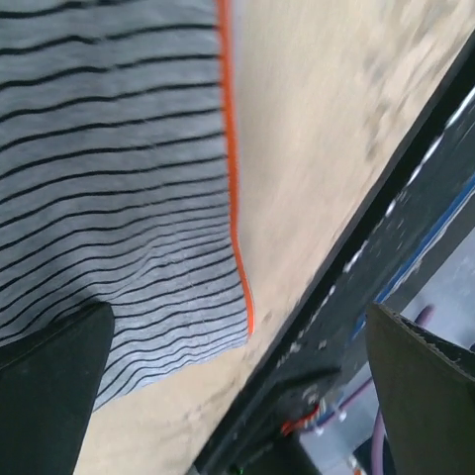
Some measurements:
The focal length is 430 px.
tool tip to the striped cloth at (31, 180) ... 7.6 cm
